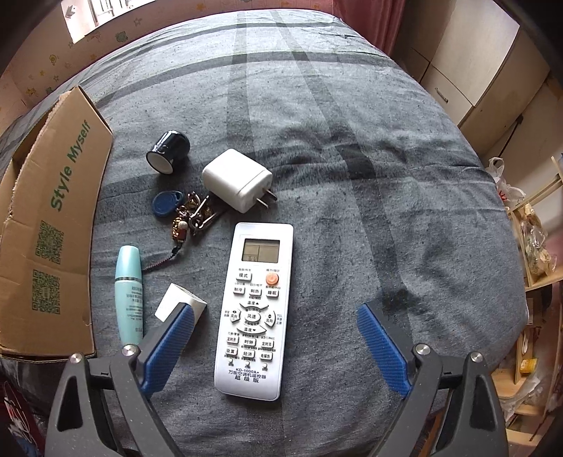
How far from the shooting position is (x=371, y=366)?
137mm

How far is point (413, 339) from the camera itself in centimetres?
14.4

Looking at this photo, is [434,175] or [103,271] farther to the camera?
[434,175]

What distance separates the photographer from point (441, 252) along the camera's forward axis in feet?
0.54

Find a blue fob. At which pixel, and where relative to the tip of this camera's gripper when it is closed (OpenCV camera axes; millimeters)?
(167, 204), offset (-106, -75, 56)

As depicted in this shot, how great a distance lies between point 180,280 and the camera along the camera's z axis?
0.17 metres

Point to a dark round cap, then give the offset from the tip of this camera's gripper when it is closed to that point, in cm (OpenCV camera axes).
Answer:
(169, 151), offset (-10.7, -12.7, 5.0)

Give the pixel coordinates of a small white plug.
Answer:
(172, 302)

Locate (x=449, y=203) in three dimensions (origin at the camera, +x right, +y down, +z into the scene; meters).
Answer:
(0.190, -0.045, 0.180)

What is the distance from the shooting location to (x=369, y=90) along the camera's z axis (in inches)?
10.00

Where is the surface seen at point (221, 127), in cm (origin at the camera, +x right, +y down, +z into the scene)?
(-6.4, -13.5, 21.8)

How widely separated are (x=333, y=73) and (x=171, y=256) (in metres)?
0.37

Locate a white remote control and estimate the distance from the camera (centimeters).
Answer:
(255,309), 14.5 centimeters

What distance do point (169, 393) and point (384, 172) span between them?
11.17 inches

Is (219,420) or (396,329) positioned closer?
(396,329)

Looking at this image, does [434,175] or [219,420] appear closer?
[219,420]

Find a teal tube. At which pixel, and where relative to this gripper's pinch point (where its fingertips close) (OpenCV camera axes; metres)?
(128, 292), offset (-0.121, 0.002, 0.013)

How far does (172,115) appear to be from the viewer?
23.4 centimetres

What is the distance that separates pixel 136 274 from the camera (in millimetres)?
154

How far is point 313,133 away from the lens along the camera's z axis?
0.21 m

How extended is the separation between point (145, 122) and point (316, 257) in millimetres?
297

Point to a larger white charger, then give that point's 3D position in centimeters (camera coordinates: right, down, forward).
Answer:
(238, 179), at (-3.2, -5.3, 17.0)
